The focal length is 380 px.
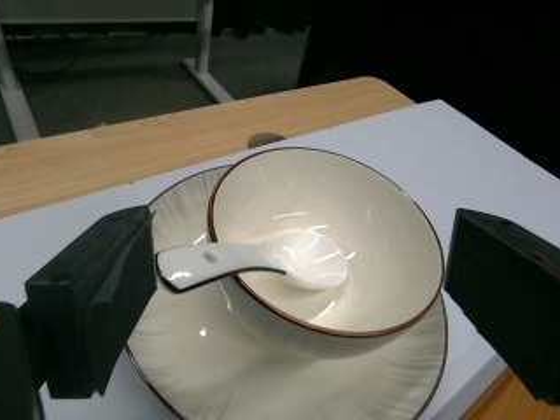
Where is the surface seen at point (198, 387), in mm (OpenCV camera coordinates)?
(-46, 100, 211)

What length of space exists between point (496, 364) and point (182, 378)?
0.730ft

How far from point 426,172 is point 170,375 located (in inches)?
14.18

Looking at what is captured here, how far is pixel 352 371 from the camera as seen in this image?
0.241 m

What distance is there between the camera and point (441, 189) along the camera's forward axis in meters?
0.432

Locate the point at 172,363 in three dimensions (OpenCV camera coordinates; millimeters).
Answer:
(-62, 89, 216)

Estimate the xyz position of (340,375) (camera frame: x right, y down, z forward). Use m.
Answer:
(0.038, 0.104, 0.239)

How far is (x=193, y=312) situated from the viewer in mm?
240

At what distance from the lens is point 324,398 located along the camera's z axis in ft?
0.746

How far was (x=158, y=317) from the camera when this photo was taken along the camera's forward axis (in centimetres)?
23.0

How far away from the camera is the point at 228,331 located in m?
0.240

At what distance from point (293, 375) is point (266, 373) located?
0.054ft

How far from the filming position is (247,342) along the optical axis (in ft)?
0.783

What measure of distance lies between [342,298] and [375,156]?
252 mm

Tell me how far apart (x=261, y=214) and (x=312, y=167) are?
0.050 meters

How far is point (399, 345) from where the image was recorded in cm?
25.3

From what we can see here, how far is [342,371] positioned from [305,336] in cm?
7.2

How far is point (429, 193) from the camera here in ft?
1.376
